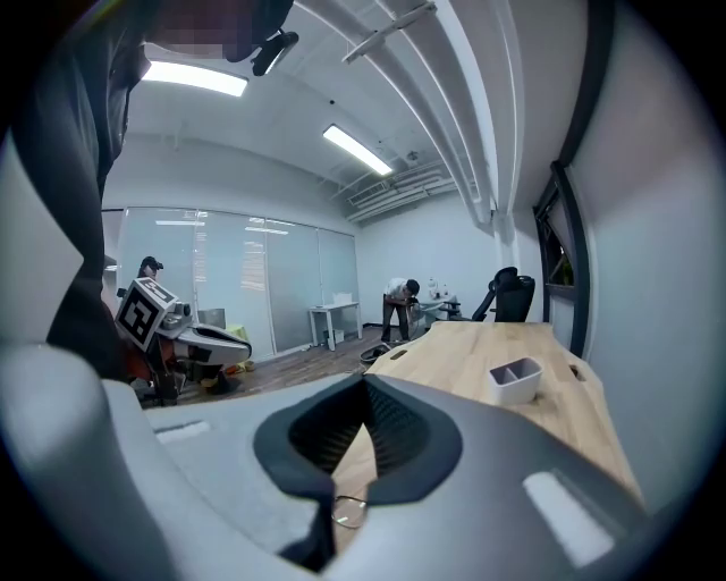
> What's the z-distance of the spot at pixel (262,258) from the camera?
About 104.9 inches from the camera.
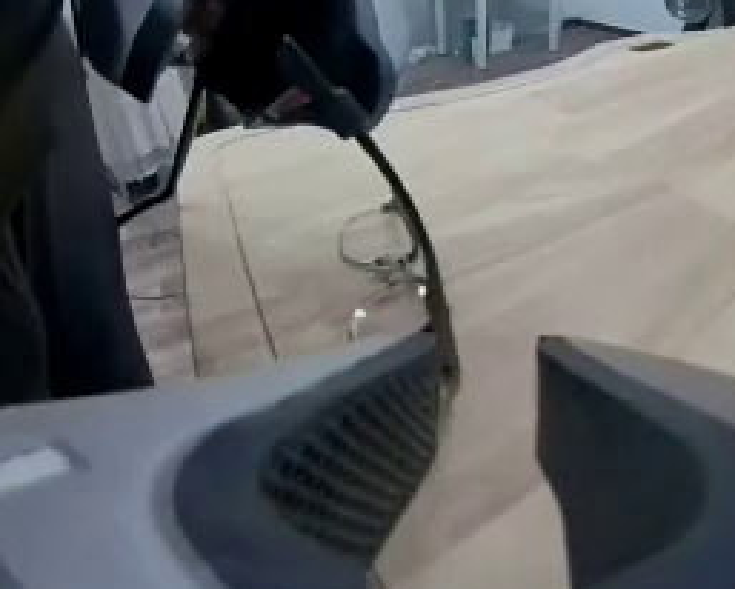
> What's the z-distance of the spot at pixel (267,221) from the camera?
About 12.3 inches from the camera.
